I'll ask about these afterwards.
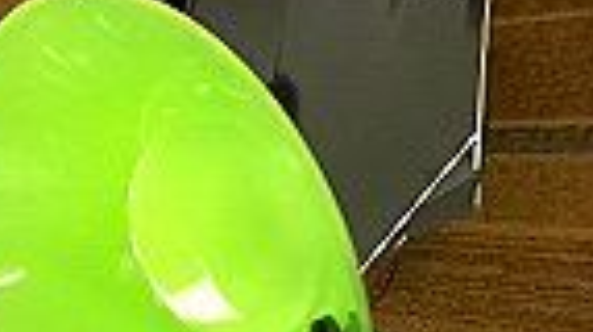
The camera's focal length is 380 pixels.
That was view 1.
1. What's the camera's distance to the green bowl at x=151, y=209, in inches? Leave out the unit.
6.8
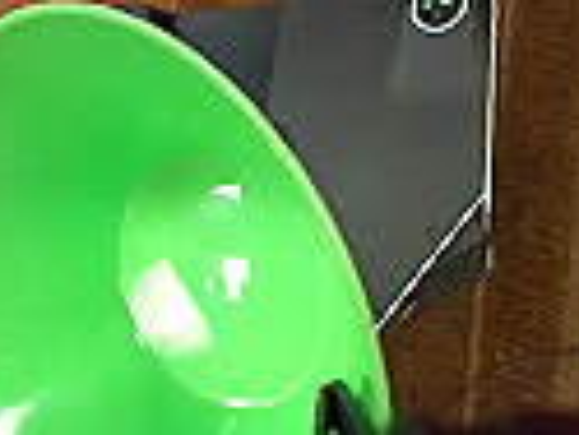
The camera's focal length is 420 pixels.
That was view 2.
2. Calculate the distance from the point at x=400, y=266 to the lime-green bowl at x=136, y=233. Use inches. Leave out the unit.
9.8
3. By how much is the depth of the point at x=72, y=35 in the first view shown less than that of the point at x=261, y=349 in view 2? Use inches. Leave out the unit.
1.4
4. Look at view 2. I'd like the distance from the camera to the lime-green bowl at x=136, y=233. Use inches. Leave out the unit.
7.4
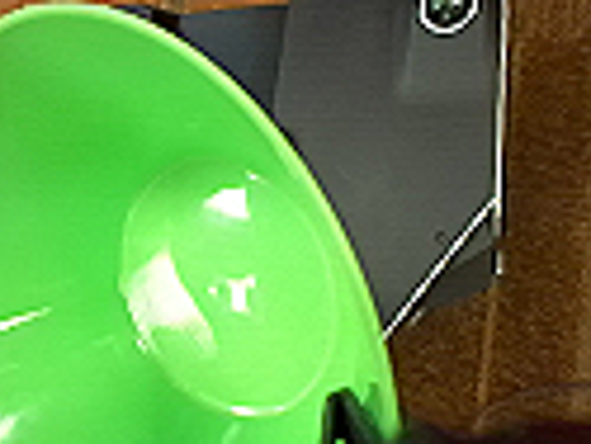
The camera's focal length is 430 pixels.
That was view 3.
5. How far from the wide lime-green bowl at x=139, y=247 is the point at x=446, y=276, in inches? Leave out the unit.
11.2
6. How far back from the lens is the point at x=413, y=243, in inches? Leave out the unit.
14.8
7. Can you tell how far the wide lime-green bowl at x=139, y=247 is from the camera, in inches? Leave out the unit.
7.1
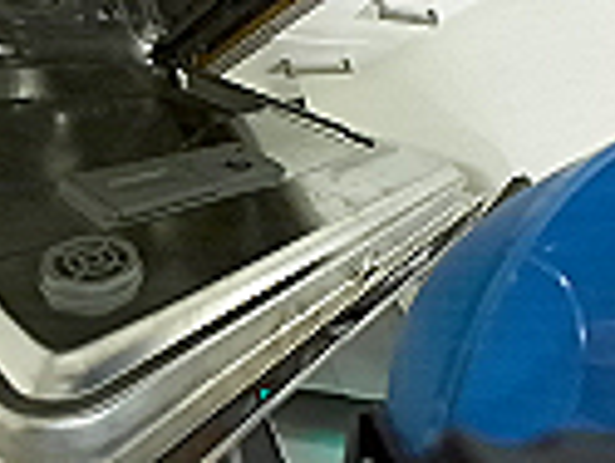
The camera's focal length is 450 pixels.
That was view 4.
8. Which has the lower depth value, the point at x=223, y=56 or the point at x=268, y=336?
point at x=268, y=336
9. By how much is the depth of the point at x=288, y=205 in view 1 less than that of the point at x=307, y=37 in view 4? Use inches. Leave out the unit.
26.5
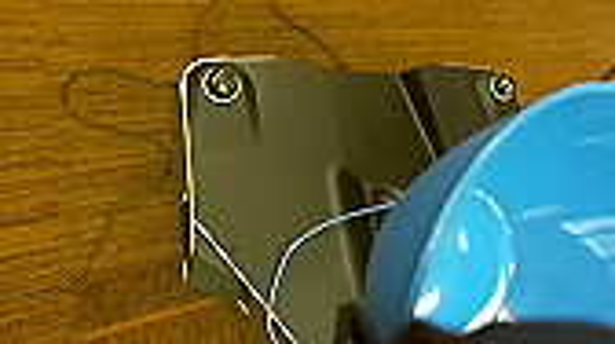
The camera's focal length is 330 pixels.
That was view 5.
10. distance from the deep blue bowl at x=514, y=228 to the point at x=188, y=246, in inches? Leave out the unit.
13.9
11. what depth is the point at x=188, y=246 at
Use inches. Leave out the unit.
16.1
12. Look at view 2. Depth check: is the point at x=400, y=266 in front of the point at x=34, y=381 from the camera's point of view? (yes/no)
no
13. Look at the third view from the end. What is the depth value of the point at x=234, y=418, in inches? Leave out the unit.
6.8
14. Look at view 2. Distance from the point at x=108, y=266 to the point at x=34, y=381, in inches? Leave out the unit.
2.2
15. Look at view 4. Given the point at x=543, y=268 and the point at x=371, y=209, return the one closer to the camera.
point at x=543, y=268
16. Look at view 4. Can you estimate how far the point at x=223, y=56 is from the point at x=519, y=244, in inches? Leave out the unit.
31.0
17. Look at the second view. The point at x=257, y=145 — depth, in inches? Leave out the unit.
5.5
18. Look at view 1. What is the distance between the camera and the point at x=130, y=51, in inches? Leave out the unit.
5.3
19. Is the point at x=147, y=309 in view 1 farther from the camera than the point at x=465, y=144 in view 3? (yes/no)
no
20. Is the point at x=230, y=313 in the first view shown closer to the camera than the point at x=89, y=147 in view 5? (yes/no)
yes
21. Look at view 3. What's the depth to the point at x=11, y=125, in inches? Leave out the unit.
6.2
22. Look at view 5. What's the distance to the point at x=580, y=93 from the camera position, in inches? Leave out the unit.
4.7
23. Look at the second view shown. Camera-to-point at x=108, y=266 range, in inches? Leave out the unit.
7.5
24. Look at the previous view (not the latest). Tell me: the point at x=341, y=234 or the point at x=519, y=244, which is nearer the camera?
point at x=519, y=244
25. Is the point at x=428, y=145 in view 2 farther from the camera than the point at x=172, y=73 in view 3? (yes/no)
yes
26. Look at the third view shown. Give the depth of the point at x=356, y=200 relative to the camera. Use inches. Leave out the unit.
15.8
